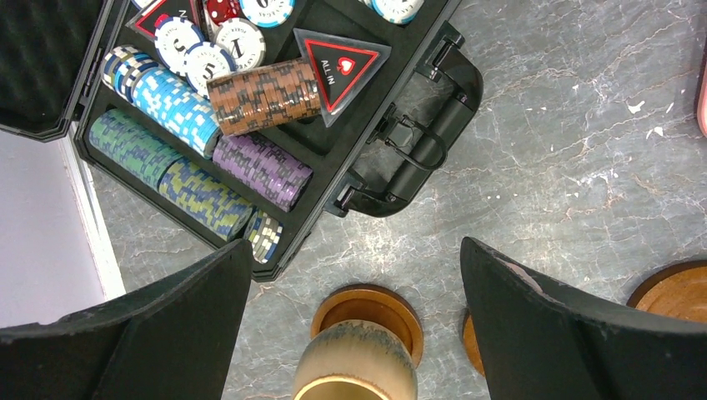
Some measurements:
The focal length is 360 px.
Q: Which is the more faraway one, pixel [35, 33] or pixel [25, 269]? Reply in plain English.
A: It would be pixel [25, 269].
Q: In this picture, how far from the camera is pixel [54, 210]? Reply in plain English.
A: It's roughly 39.8 cm from the lens.
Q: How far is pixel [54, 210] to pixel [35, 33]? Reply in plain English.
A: They're about 21.1 cm apart.
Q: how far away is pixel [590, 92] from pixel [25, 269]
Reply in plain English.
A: roughly 54.7 cm
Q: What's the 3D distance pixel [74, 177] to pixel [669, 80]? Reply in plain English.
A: They're about 56.2 cm apart.
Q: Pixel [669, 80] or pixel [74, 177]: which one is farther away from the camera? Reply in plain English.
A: It would be pixel [74, 177].
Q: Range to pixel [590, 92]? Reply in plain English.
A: It's 27.2 cm away.
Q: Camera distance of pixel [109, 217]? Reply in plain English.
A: The depth is 37.6 cm.
